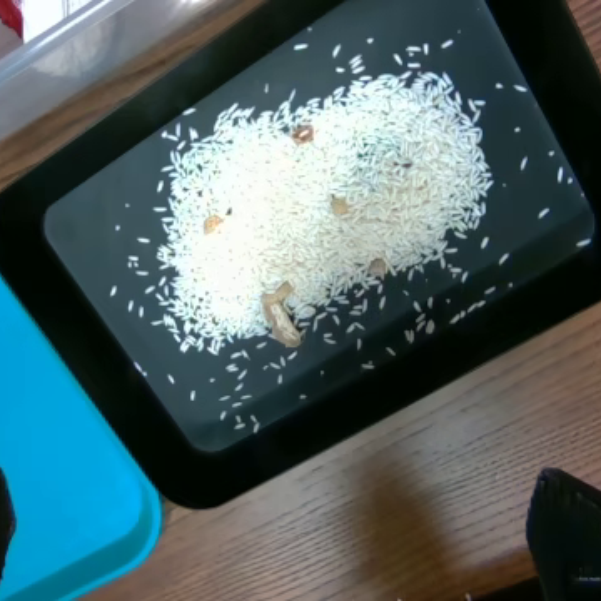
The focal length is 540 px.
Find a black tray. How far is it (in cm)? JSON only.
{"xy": [59, 249], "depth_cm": 29.4}
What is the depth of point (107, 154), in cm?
27.7
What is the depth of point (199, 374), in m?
0.30
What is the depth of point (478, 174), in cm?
27.1
